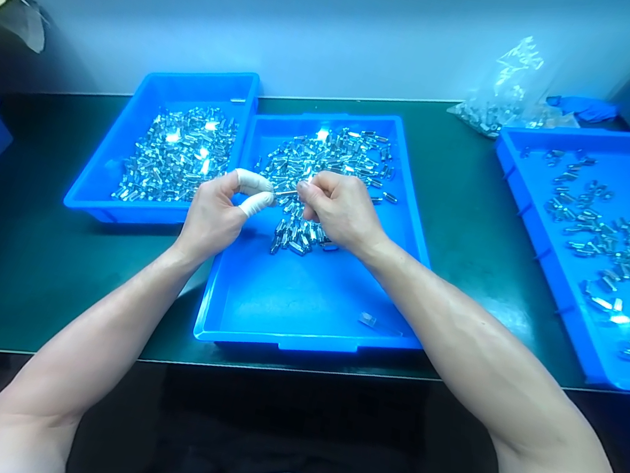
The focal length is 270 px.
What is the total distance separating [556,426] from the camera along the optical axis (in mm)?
217

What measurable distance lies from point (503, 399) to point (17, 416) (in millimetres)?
449

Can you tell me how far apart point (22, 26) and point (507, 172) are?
914 mm

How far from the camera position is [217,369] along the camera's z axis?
1.698ft

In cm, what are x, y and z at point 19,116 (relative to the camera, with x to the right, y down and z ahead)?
(-61.8, -25.2, 56.6)

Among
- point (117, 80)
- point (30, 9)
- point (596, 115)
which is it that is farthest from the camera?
point (117, 80)

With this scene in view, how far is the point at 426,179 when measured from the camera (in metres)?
0.507

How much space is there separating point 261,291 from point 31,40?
25.80 inches

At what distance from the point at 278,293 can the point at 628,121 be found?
0.761 meters

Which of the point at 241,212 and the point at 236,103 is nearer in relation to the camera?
the point at 241,212

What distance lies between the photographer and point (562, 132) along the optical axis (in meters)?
0.490

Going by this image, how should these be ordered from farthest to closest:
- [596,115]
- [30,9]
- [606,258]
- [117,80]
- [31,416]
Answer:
[117,80], [596,115], [30,9], [606,258], [31,416]

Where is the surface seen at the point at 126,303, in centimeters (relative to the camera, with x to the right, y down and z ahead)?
(-21.0, 7.5, 30.2)

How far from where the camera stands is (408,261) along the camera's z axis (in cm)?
28.7

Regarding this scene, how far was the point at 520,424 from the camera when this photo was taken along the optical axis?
22.8 cm

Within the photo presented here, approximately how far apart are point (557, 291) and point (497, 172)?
0.237 meters

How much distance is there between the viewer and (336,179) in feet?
1.068

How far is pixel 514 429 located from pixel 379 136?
0.473 m

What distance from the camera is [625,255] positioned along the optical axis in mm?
392

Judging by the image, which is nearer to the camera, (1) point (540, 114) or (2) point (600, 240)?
(2) point (600, 240)

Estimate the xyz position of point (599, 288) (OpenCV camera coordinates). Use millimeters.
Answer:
(391, 71, 372)

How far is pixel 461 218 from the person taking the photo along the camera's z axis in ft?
1.441
